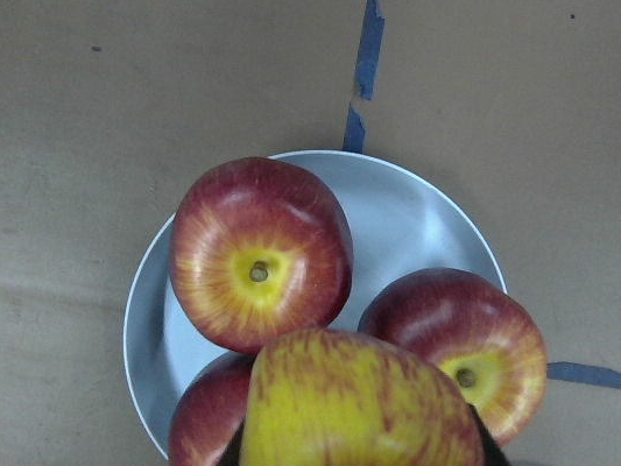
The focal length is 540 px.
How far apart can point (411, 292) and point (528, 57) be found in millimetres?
135

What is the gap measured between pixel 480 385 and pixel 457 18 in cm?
16.9

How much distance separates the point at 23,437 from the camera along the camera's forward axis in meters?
0.276

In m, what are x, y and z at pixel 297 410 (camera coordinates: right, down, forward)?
(-0.003, 0.036, 0.110)

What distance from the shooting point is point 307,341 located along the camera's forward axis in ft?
0.415

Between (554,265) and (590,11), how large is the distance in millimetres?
124

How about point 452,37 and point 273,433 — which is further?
point 452,37

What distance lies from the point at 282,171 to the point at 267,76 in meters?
0.077

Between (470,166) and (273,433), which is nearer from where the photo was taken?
(273,433)

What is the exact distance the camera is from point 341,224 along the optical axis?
0.206m

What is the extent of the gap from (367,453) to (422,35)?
212mm

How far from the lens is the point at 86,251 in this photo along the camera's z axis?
0.875 ft

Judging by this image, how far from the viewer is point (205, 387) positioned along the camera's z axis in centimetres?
22.0

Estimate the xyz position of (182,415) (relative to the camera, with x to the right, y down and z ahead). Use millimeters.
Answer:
(-52, 74, 219)

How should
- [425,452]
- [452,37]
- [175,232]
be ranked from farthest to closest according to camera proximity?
1. [452,37]
2. [175,232]
3. [425,452]

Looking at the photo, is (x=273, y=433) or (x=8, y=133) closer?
(x=273, y=433)

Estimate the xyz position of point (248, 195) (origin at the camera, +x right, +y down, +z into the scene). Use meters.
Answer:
(-0.022, -0.013, 0.193)

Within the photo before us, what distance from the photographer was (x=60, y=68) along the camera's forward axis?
258mm

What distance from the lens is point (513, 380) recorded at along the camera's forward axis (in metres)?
0.200

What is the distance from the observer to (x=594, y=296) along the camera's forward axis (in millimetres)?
274

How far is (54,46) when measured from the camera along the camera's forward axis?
0.257 m

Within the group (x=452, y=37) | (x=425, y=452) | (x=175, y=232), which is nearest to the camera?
(x=425, y=452)

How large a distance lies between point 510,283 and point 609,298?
0.052 m
